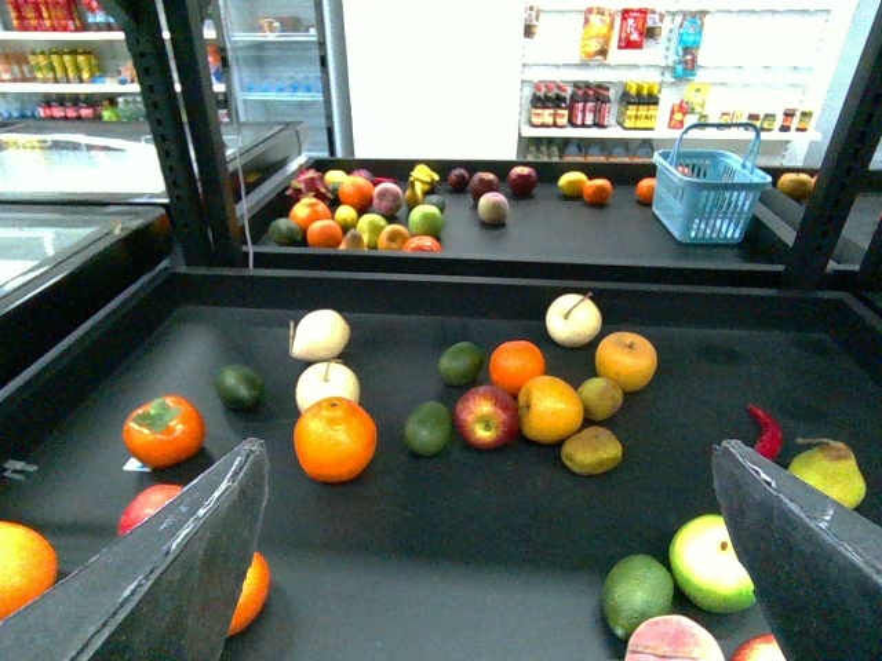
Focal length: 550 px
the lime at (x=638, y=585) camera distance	49.5cm
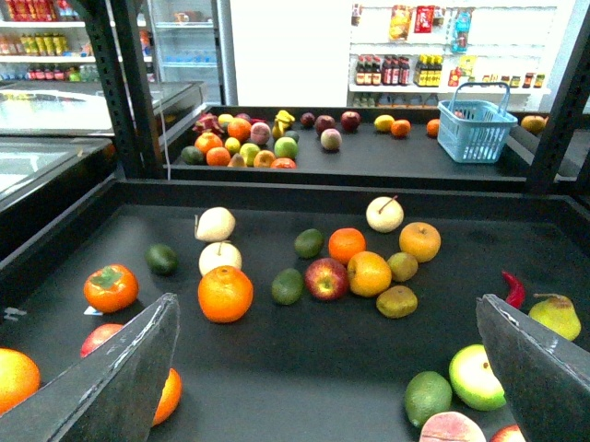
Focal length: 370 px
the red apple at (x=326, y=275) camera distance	68.8cm
